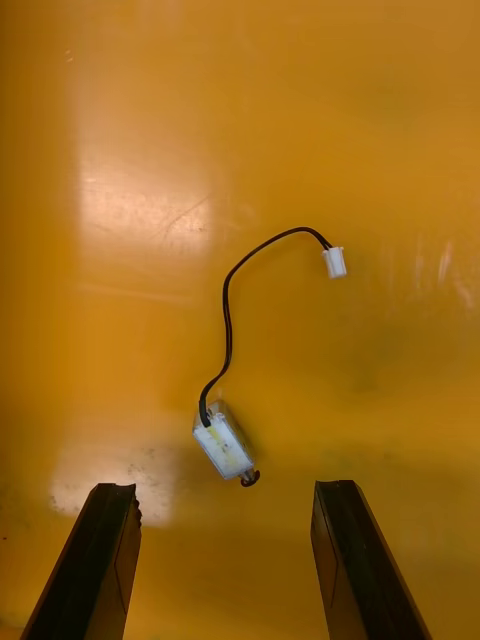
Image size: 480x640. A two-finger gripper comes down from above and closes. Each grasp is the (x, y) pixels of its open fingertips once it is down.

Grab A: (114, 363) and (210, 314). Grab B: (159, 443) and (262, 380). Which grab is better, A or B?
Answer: B

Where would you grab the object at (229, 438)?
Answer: [[180, 459], [270, 409]]

